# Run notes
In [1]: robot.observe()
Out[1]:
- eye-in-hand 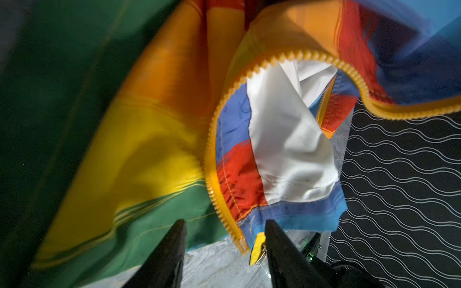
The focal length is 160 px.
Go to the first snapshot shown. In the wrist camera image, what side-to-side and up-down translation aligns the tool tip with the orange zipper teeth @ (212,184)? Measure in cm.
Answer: Jog 1.0 cm left and 0.9 cm up.
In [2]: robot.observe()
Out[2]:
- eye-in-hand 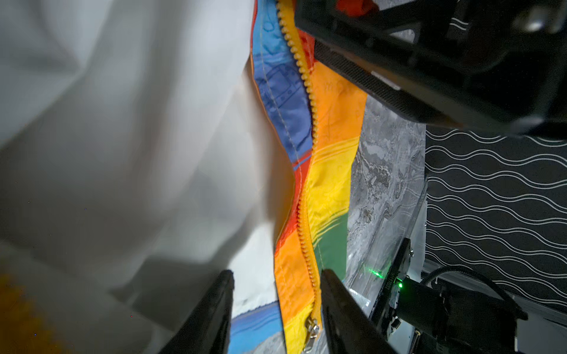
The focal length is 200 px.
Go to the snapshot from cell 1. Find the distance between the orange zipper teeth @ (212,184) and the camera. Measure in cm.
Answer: I'd estimate 11.3 cm.
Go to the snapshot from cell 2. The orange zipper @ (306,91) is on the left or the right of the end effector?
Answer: Easy: right.
